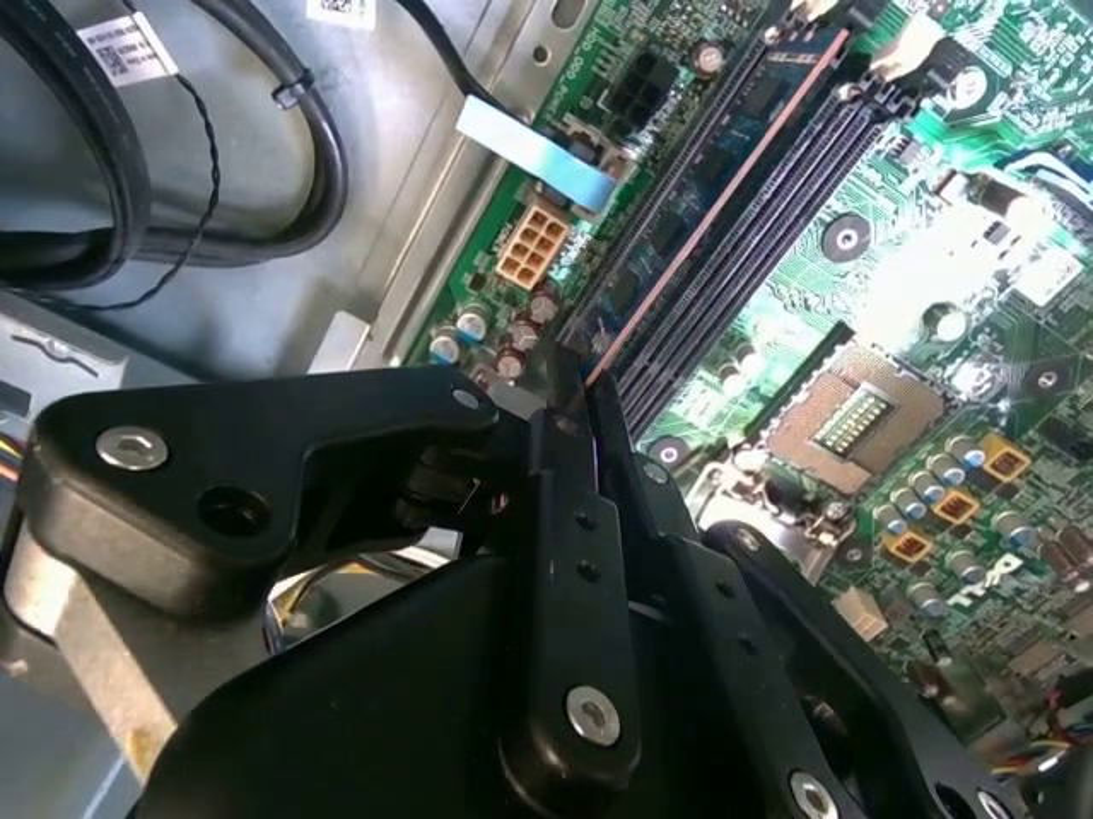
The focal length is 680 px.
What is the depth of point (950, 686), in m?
0.240
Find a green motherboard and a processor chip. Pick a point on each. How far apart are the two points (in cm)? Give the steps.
Green motherboard: at (897, 384), depth ≈ 18.6 cm
Processor chip: at (863, 410), depth ≈ 19.1 cm
Offset in the image plane ≈ 1.0 cm
Depth offset = 19.1 − 18.6 = 0.5 cm
Straight-line distance = √(offset in the image plane² + depth offset²) = √(1.0² + 0.5²) = 1.1 cm
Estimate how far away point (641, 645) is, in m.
0.084
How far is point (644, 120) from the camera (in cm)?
14.8
